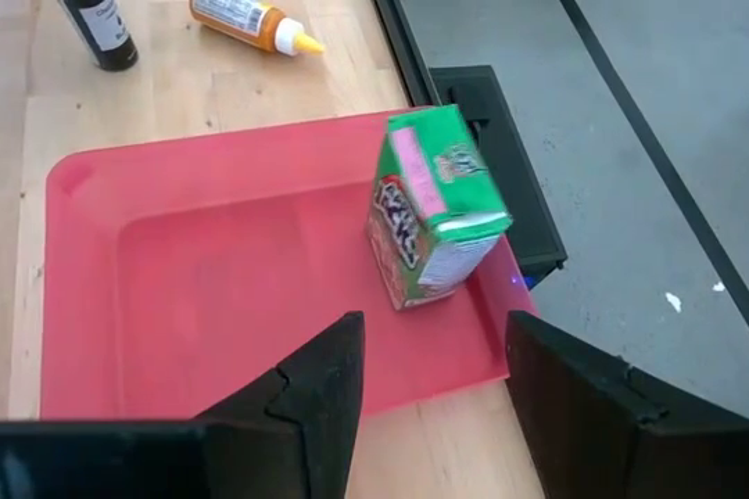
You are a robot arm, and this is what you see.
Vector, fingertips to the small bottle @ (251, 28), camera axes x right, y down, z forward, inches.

(-5.0, -8.1, 10.4)

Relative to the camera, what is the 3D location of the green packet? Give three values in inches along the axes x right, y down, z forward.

(0.9, -0.6, 8.2)

